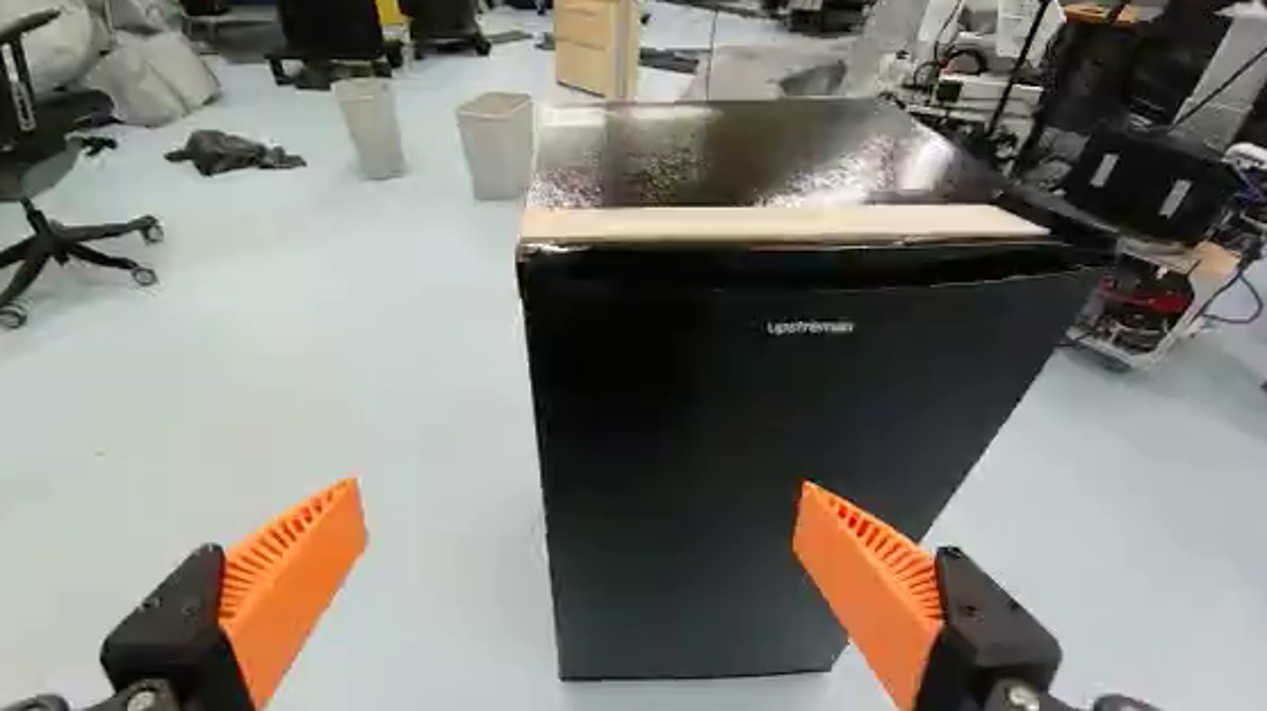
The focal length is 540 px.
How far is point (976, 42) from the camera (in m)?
2.046
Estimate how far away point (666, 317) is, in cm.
43.6
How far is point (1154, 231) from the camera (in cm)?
126.9
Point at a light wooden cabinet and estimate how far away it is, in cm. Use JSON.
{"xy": [595, 42], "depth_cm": 330.2}
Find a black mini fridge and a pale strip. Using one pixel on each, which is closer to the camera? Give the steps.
Black mini fridge: pixel (746, 406), depth ≈ 49.9 cm
Pale strip: pixel (785, 224), depth ≈ 44.2 cm
Comparison: 44.2 < 49.9
Closer to the camera: pale strip
